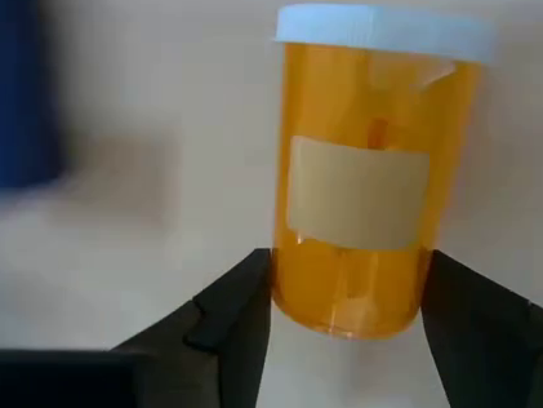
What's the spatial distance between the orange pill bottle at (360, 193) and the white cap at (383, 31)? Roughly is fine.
About 1 inch apart.
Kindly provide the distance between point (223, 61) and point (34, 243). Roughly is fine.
The distance is about 5 inches.
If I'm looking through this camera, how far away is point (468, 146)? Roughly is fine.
That's 4 inches.
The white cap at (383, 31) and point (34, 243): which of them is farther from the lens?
I think point (34, 243).
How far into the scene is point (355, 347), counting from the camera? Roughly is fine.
Close to 6 inches.
